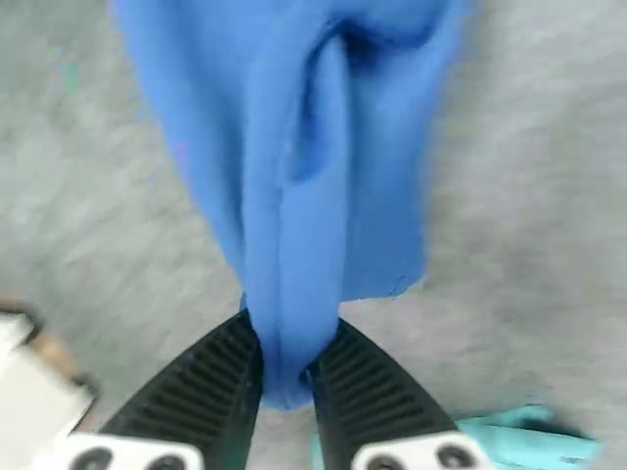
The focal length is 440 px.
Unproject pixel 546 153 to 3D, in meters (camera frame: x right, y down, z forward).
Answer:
(0.107, -0.040, 0.214)

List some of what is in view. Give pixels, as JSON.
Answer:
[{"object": "blue shirt", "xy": [294, 147]}]

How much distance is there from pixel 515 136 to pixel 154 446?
0.199 metres

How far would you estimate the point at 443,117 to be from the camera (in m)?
0.205

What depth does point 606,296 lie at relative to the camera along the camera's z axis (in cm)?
24.3

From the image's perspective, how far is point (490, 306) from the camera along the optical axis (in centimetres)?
24.6

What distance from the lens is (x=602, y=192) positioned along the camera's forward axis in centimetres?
22.1

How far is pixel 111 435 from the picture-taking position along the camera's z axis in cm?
7.9

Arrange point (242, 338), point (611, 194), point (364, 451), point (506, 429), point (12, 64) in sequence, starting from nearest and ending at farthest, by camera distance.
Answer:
point (364, 451) < point (242, 338) < point (12, 64) < point (611, 194) < point (506, 429)

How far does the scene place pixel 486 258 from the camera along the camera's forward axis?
0.234 metres

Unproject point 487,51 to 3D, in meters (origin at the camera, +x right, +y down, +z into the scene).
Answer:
(0.072, -0.081, 0.195)

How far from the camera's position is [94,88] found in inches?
7.67

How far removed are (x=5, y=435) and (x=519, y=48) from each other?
0.313 meters

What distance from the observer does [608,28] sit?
0.637 feet

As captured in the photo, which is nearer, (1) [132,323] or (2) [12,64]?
(2) [12,64]

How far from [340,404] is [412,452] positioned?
0.063 feet

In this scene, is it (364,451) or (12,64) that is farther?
(12,64)

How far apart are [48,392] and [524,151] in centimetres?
27.7
